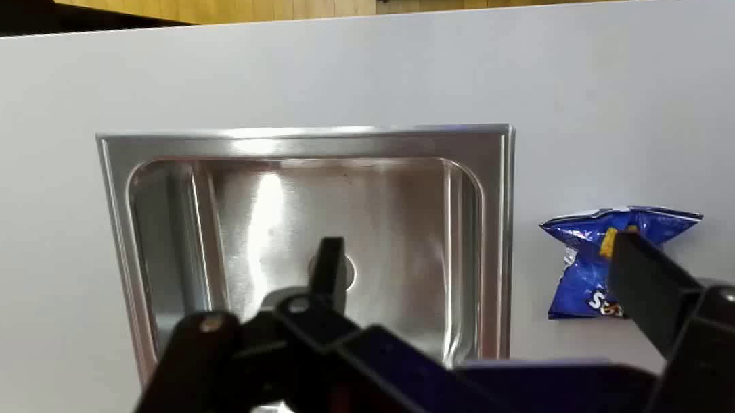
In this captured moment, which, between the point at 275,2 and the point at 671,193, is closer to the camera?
the point at 671,193

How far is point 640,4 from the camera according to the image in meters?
0.437

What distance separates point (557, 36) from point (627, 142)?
124 mm

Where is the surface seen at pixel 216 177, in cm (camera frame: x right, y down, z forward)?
(-20.7, -4.0, 68.7)

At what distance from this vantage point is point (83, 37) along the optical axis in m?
0.567

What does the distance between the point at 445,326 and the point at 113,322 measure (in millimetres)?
441

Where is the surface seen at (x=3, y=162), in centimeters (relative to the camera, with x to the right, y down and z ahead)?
(-45.7, -5.6, 63.8)

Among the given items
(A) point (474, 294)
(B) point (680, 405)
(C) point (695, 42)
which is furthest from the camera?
(A) point (474, 294)

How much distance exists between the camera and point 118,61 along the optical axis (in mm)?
566

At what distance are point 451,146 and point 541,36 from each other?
0.135m

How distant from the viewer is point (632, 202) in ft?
1.584

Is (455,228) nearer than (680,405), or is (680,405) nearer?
(680,405)

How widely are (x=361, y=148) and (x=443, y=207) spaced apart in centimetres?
16.0

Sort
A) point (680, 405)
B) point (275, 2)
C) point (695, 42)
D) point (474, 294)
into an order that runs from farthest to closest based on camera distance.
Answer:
point (275, 2), point (474, 294), point (695, 42), point (680, 405)

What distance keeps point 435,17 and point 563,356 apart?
1.271 feet

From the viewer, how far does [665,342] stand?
0.126m

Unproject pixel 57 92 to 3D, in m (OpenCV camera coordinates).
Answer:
(-0.365, -0.135, 0.594)

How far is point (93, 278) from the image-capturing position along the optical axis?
2.148 ft

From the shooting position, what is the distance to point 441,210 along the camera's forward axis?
0.633m

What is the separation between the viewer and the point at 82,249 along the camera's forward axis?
0.646 m

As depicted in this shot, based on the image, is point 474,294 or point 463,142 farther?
point 474,294

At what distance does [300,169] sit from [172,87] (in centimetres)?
18.7

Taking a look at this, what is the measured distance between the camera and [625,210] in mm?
436
